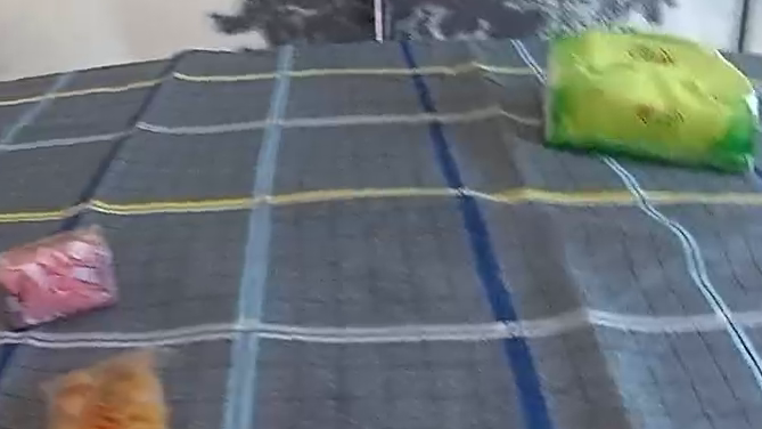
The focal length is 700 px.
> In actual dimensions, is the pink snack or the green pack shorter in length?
pink snack
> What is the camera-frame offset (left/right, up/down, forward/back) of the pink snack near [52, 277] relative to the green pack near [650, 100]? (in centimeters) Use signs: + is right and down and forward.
[-31.3, +10.7, -6.9]
